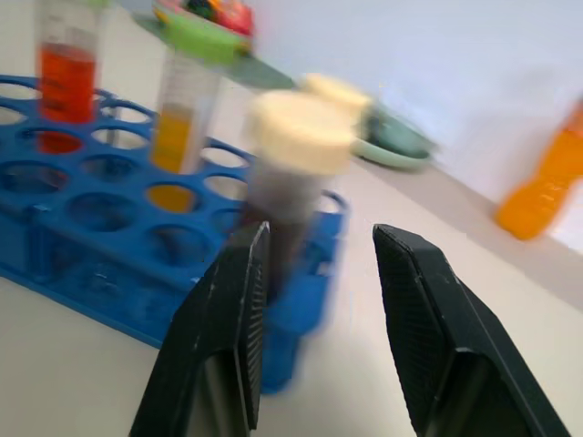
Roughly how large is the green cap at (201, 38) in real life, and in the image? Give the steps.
Actual span ≈ 3.2 cm
Opposite edges: (166, 25), (236, 52)
Apparent span = √((236 - 166)² + (52 - 25)²) = 75 px
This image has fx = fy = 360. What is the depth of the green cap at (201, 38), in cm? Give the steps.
Depth = focal length × actual span / apparent span = 360 × 3.2 / 75 = 15.4 cm
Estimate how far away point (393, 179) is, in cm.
45.4
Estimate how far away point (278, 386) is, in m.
0.155
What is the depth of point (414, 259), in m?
0.074
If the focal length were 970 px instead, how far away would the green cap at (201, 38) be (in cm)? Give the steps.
Depth = focal length × actual span / apparent span = 970 × 3.2 / 75 = 41.4 cm
